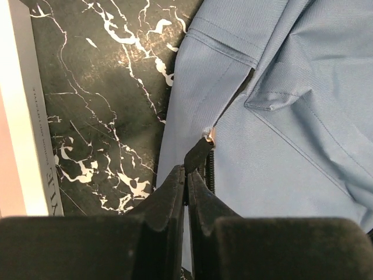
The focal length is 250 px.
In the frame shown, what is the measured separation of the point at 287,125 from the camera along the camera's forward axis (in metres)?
0.24

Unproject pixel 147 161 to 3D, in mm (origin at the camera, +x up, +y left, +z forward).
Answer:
(-21, 38, 248)

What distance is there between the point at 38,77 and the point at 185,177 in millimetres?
160

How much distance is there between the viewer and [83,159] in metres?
0.23

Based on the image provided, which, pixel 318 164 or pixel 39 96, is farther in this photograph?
pixel 318 164

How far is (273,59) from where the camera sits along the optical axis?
8.61 inches

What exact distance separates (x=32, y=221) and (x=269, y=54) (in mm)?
204

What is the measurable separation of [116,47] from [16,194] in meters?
0.14

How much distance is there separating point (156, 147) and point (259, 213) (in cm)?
12.6

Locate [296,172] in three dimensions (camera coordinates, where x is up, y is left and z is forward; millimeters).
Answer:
(-35, -117, 266)

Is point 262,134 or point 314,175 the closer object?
point 262,134

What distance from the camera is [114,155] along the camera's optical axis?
0.24m

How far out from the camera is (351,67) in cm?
25.3

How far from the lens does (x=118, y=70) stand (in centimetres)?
22.2

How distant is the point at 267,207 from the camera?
0.26 m

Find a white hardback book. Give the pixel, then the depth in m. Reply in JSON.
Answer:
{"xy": [25, 116], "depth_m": 0.175}

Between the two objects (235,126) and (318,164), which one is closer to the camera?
(235,126)

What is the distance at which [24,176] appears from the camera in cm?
18.4
